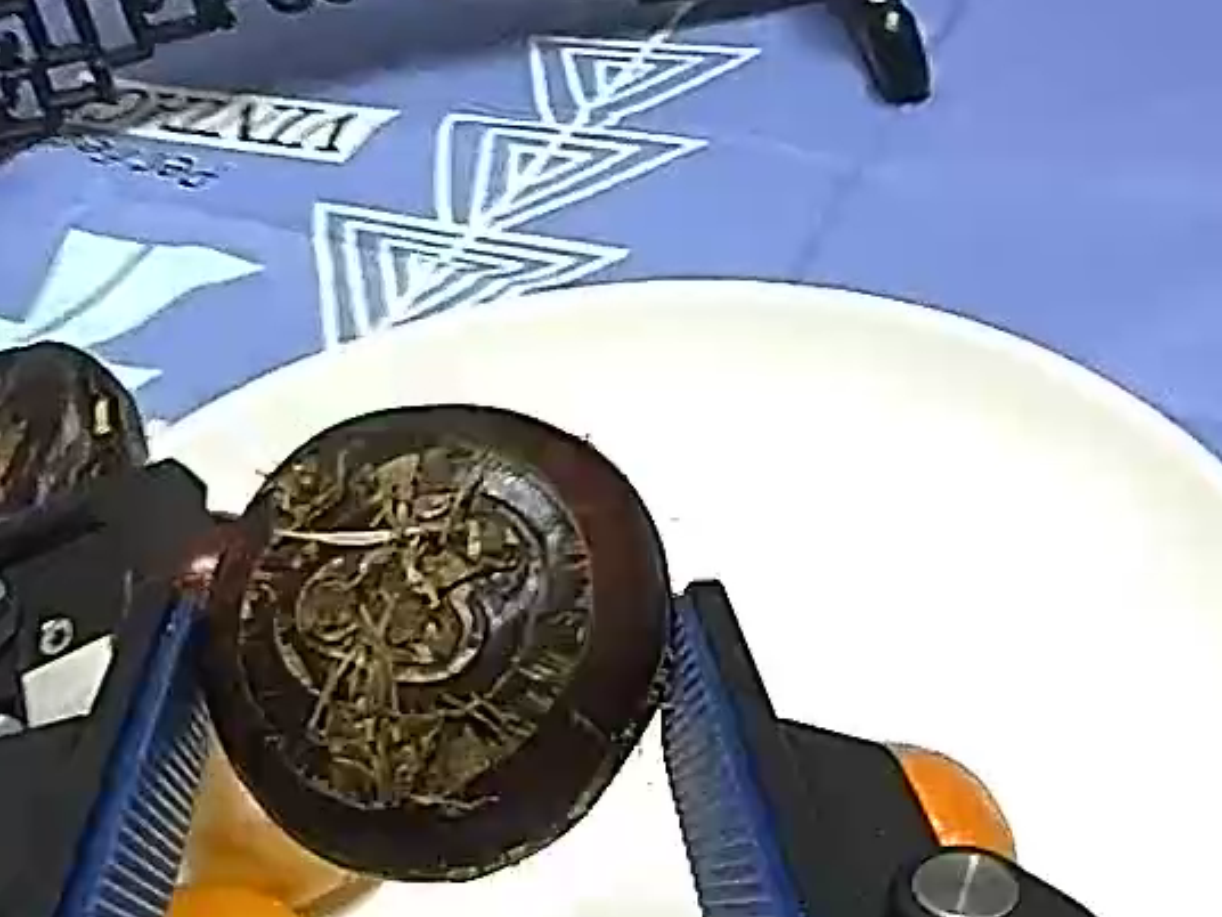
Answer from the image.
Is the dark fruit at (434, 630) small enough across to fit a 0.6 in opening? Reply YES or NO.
NO
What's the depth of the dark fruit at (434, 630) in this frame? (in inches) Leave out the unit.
4.2
